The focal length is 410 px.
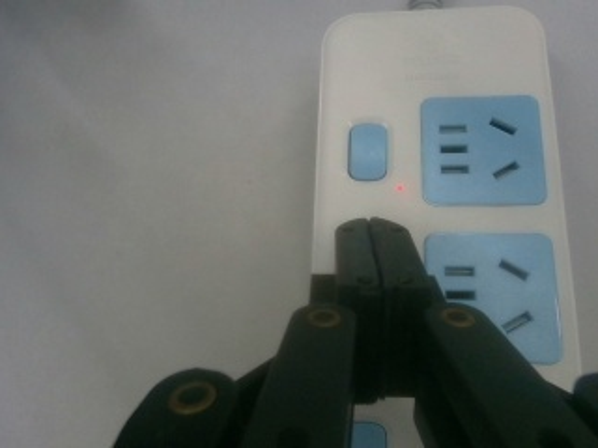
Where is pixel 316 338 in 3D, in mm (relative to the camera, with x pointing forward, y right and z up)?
(66, 3, -19)

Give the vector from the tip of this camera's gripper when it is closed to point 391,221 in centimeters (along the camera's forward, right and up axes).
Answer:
(0.1, 0.8, 0.9)

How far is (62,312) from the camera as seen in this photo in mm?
157

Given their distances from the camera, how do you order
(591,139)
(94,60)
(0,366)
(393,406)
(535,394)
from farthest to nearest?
(94,60), (0,366), (591,139), (393,406), (535,394)

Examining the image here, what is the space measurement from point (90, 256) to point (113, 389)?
0.049m

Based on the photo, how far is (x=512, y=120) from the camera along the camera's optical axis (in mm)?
112

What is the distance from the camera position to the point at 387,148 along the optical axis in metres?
0.118

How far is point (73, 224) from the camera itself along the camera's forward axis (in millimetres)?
164

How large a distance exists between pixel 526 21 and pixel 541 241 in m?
0.070

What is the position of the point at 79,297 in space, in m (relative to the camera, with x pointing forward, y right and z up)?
(0.157, -0.081, -0.027)

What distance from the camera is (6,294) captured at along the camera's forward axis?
162mm

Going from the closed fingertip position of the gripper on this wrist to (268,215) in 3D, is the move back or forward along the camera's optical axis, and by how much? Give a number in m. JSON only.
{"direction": "forward", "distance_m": 0.040}

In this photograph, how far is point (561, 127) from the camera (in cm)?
13.8

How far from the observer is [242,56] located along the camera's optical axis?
168 millimetres

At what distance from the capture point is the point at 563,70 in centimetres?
14.3

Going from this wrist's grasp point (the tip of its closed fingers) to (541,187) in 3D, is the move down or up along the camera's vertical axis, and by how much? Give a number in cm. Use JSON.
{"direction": "up", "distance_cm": 1.9}

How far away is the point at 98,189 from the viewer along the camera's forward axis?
0.166 meters

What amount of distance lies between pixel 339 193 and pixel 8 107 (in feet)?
0.509

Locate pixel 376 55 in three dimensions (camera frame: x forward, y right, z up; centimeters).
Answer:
(12.5, 2.4, 5.3)

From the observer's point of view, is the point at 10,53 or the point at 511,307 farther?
the point at 10,53

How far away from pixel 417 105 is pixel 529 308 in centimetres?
6.5

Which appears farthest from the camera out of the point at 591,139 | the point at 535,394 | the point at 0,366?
the point at 0,366

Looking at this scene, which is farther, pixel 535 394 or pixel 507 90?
pixel 507 90

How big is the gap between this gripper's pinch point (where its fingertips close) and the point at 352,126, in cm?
4.0

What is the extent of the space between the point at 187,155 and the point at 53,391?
0.098m

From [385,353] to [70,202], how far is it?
14.3cm

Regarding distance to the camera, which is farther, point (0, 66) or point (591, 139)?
point (0, 66)
